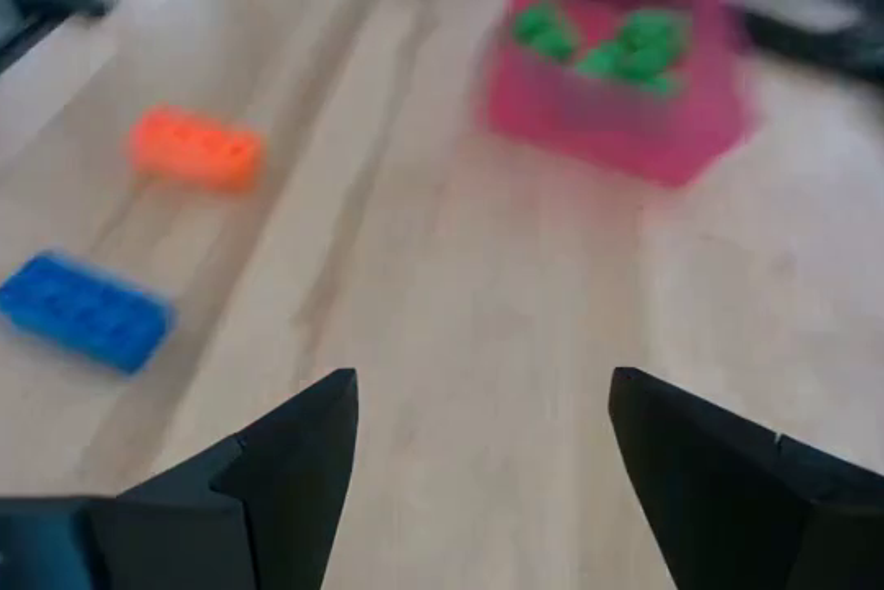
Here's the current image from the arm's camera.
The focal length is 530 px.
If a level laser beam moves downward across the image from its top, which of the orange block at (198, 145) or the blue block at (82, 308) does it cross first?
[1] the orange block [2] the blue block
1
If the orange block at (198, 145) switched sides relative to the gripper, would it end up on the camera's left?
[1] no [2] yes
1
